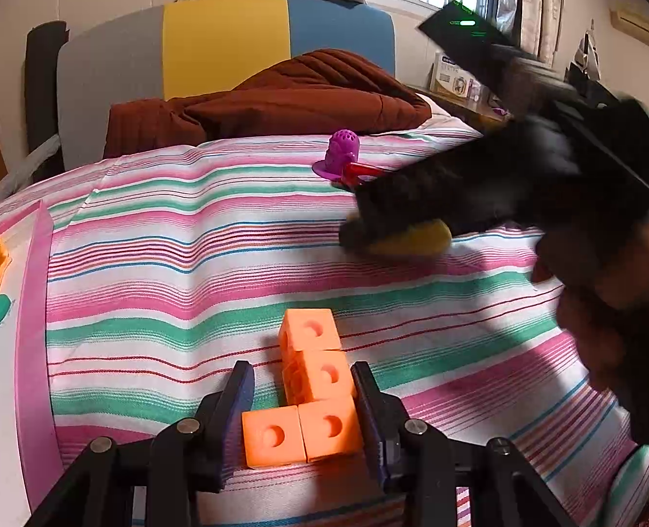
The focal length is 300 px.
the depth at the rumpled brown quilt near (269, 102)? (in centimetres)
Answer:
~35.2 cm.
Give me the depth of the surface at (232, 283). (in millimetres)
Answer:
~160 mm.
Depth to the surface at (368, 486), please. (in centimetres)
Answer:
~8.6 cm.
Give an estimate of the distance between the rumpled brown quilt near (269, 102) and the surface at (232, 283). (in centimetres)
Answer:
~29.7 cm.
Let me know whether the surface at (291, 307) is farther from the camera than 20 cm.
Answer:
No.
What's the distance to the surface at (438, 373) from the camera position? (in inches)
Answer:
~5.1 in.
